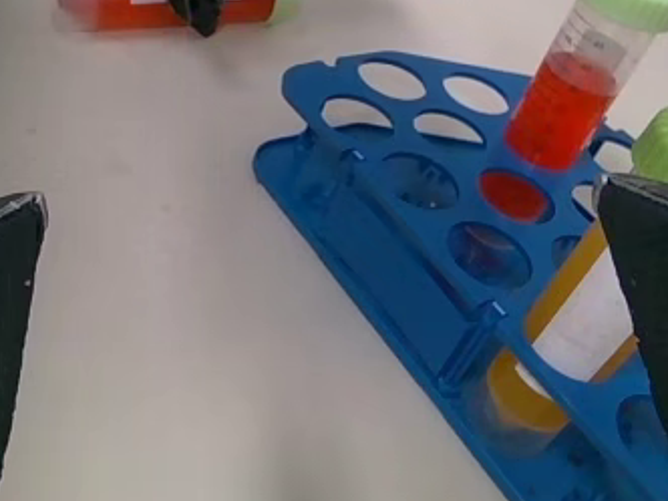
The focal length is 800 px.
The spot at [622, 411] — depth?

It's about 225 mm away.

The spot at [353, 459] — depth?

It's about 239 mm away.

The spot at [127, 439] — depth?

It's about 220 mm away.

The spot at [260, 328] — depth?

It's about 261 mm away.

